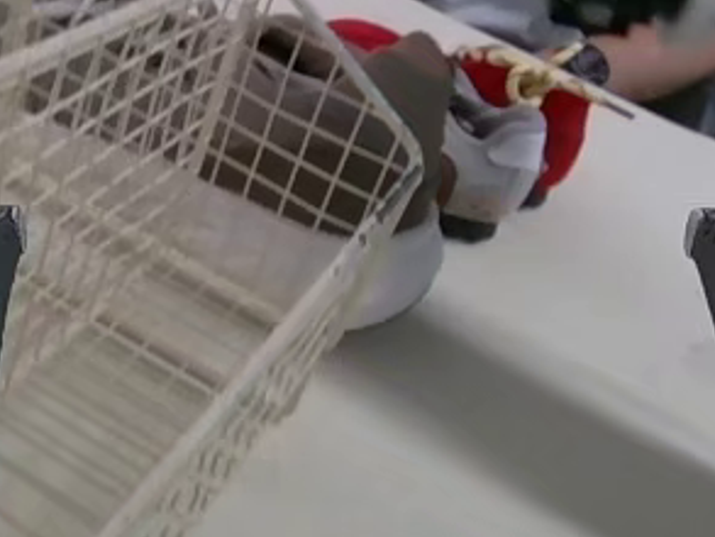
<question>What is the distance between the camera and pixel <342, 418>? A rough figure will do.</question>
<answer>Roughly 34 cm from the viewpoint.</answer>
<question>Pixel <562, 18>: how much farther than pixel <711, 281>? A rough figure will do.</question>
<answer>Pixel <562, 18> is farther by 22 cm.</answer>
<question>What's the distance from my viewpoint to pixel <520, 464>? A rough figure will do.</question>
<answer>Close to 36 cm.</answer>
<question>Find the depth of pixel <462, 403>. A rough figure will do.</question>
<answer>Roughly 38 cm.</answer>
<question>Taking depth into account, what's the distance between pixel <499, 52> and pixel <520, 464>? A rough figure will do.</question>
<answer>About 23 cm apart.</answer>
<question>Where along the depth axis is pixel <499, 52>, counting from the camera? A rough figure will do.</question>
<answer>Estimated at 50 cm.</answer>
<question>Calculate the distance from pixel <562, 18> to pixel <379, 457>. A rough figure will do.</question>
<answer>Looks like 16 cm.</answer>
